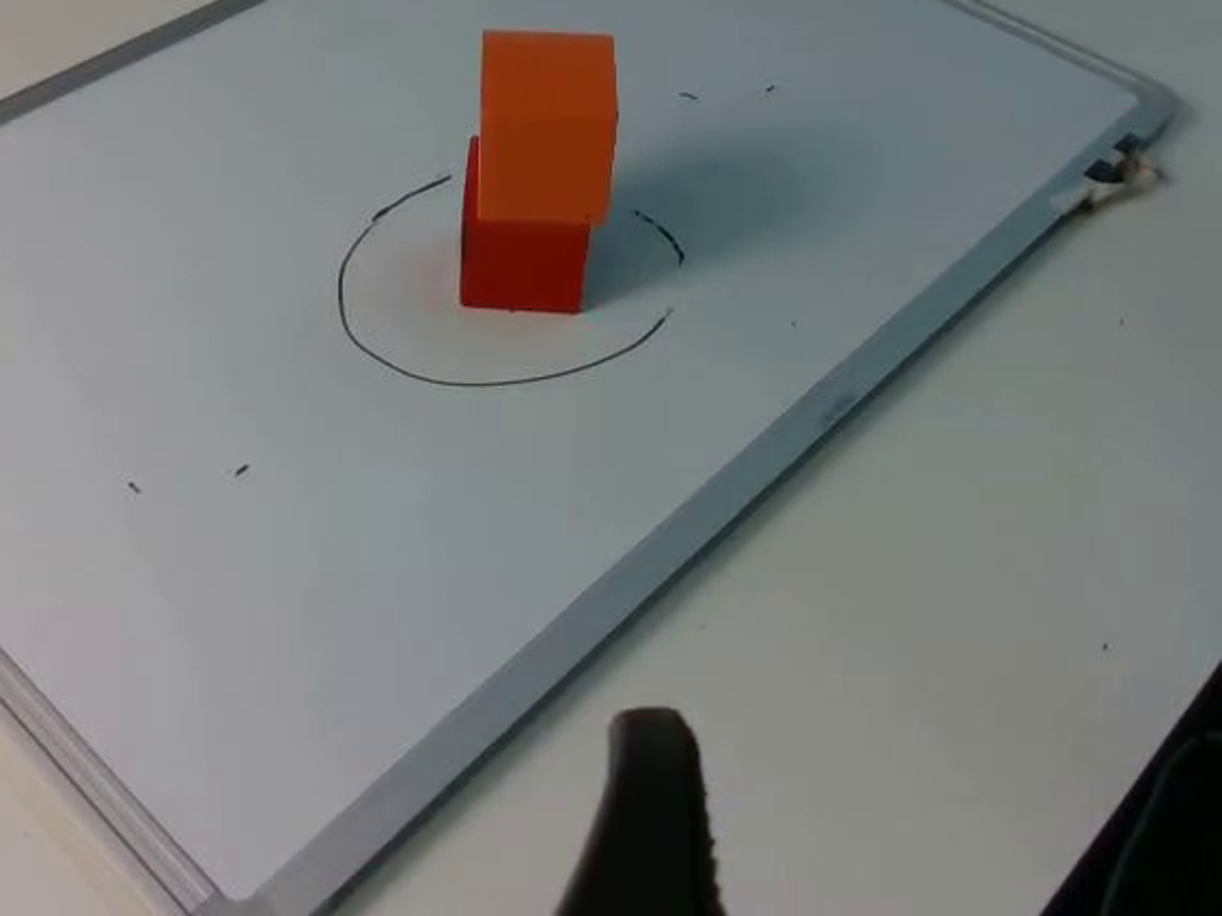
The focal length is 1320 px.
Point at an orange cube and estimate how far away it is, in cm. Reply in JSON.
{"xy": [548, 85], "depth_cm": 47.9}
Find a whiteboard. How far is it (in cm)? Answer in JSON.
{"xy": [266, 572], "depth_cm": 45.9}
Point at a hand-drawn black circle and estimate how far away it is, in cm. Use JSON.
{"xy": [414, 376], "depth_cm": 52.0}
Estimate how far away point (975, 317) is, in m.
0.561
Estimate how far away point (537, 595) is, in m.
0.456
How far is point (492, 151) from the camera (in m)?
0.481
